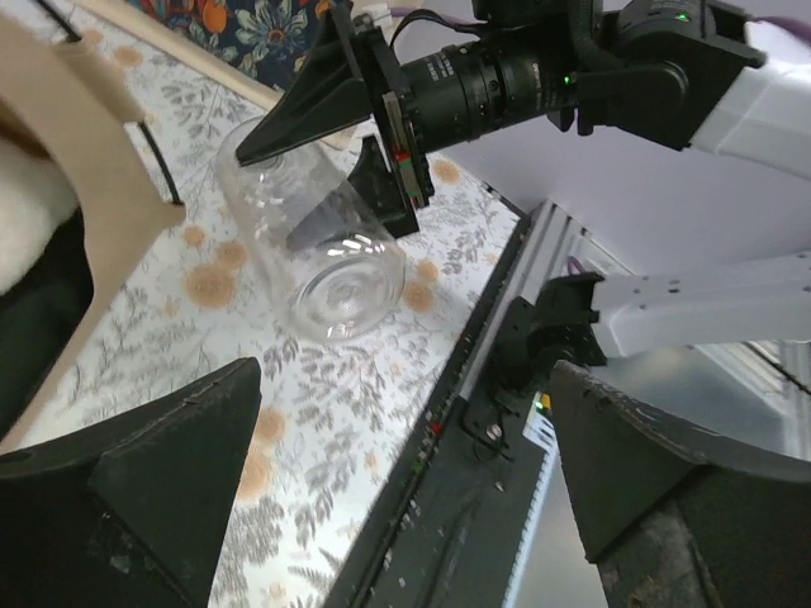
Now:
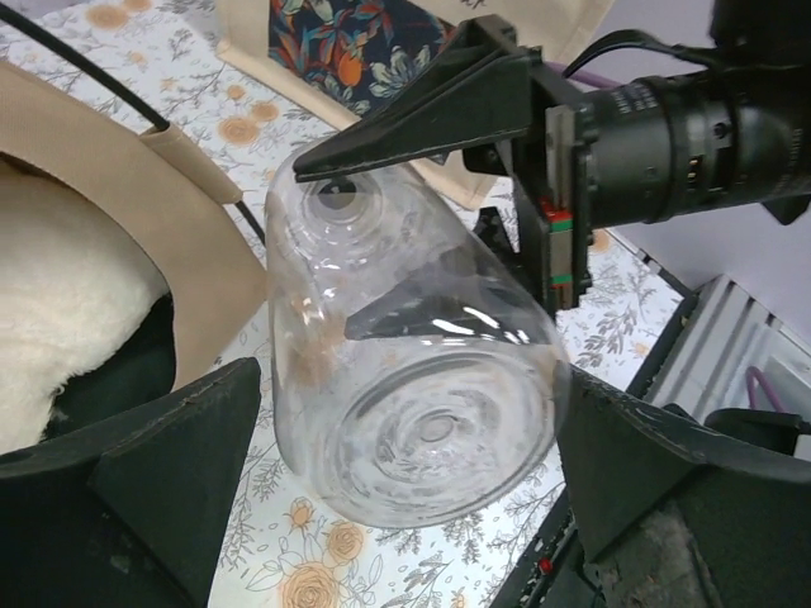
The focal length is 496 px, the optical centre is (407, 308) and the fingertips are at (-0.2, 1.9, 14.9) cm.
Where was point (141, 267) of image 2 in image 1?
[40, 192]
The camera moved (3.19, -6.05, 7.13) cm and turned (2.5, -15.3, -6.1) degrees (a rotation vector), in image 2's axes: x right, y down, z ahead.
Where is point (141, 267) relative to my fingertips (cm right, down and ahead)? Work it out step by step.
Match in image 1: (40, 192)
Lens distortion: small
Corrected for the turn = (40, 192) rotated by (-2.5, 15.3, 6.1) degrees = (227, 202)
Disparity in x = 227 − 141 = 86 px
Pixels from centre = 227 − 407 = -180 px
Depth = (focal length × move right − pixels from centre × move ahead) ÷ disparity = (496 × 3.19 − (-180) × 7.13) ÷ 86 = (1582.24 − (-1283.4)) ÷ 86 = 2865.64 ÷ 86 = 33.3 cm
Right of the camera ≈ -18.1 cm
Down from the camera ≈ -2.8 cm
From the fingertips = (right, down, depth) − fingertips = (-18.1, -2.8, 33.3) − (-0.2, 1.9, 14.9) = (-17.9, -4.7, 18.4) cm
Is that point where the fingertips would close? no
